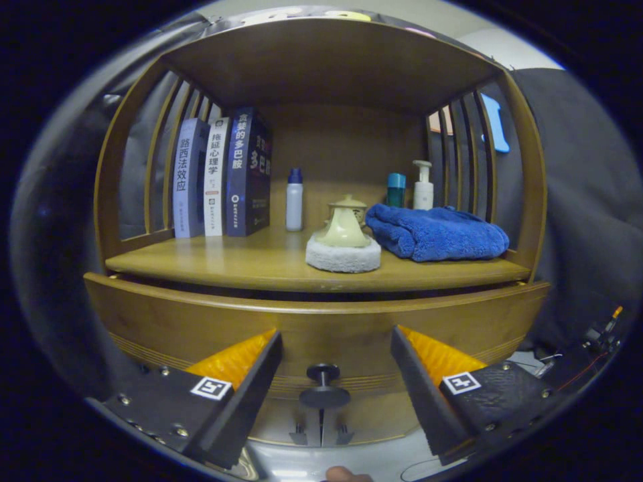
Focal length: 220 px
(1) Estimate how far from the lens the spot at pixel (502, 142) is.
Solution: approx. 55.4 centimetres
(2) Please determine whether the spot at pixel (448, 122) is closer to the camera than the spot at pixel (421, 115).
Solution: yes
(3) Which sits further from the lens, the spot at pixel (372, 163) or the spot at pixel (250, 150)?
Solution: the spot at pixel (372, 163)
